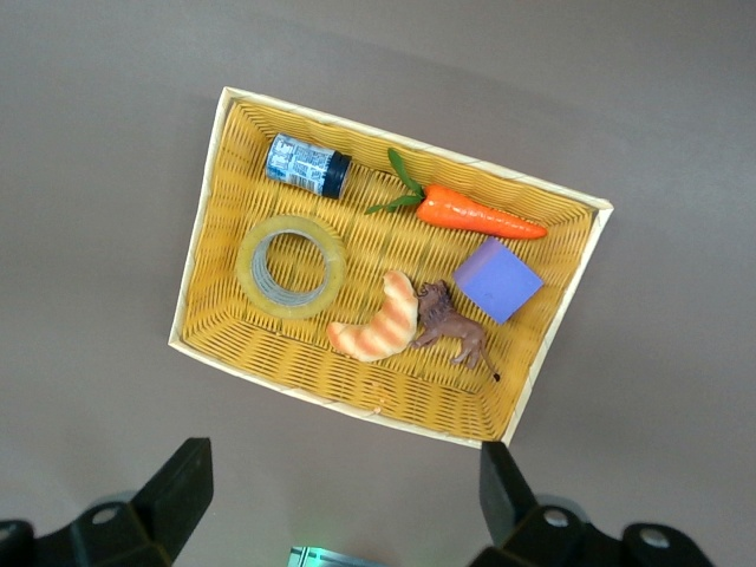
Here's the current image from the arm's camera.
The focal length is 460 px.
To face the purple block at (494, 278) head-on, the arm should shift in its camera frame up.
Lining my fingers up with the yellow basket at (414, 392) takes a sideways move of 0.05 m right.
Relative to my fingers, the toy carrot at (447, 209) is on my right.
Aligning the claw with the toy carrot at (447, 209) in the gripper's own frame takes 0.08 m right and 0.10 m up.
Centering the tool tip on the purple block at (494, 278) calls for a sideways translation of 0.13 m right.
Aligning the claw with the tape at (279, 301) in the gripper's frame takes 0.10 m left and 0.00 m up.
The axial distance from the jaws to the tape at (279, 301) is 0.33 m.
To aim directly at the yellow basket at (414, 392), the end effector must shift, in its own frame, down.
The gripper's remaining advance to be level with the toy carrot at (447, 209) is 0.32 m.
